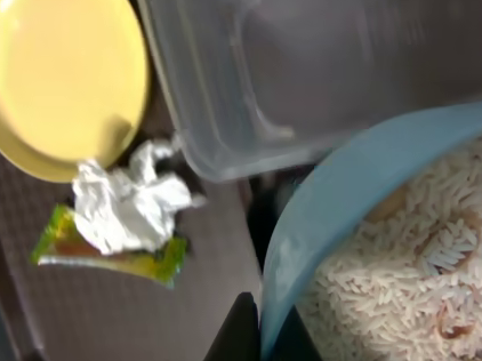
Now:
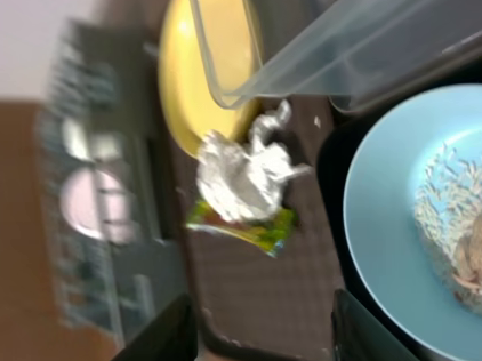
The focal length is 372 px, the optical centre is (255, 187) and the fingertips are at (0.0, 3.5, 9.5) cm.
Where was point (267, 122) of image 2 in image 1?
[160, 152]
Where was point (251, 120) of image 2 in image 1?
[134, 144]
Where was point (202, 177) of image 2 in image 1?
[79, 210]
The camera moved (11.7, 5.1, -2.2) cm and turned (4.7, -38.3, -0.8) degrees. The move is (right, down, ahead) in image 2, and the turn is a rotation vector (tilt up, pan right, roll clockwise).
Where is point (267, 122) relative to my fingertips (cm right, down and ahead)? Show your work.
Match in image 1: (160, 152)
Lens distortion: small
With the camera's turn undone = (160, 152) rotated by (-4.7, 38.3, 0.8) degrees = (421, 183)
Parallax in x = 421 - 267 = 154 px
Pixels from centre = 421 - 255 = 166 px
Depth = (focal length * move right - pixels from centre * move ahead) / parallax = (372 * 11.7 - 166 * (-2.2)) / 154 = (4352.4 - (-365.2)) / 154 = 4717.6 / 154 = 30.6 cm
Right of the camera = (x - centre x) * depth / focal length = (267 - 255) * 30.6 / 372 = 1.0 cm
Down from the camera = (y - centre y) * depth / focal length = (122 - 187) * 30.6 / 372 = -5.3 cm
From the fingertips = (right, down, depth) - fingertips = (1.0, -5.3, 30.6) - (0.0, 3.5, 9.5) = (1.0, -8.8, 21.1) cm
Between the fingers? no
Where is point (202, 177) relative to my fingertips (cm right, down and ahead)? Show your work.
Match in image 1: (79, 210)
Lens distortion: small
With the camera's turn undone = (79, 210) rotated by (-4.7, 38.3, 0.8) degrees = (340, 239)
Parallax in x = 340 - 202 = 138 px
Pixels from centre = 340 - 255 = 85 px
Depth = (focal length * move right - pixels from centre * move ahead) / parallax = (372 * 11.7 - 85 * (-2.2)) / 138 = (4352.4 - (-187)) / 138 = 4539.4 / 138 = 32.9 cm
Right of the camera = (x - centre x) * depth / focal length = (202 - 255) * 32.9 / 372 = -4.7 cm
Down from the camera = (y - centre y) * depth / focal length = (177 - 187) * 32.9 / 372 = -0.9 cm
From the fingertips = (right, down, depth) - fingertips = (-4.7, -0.9, 32.9) - (0.0, 3.5, 9.5) = (-4.7, -4.4, 23.4) cm
Between the fingers? no
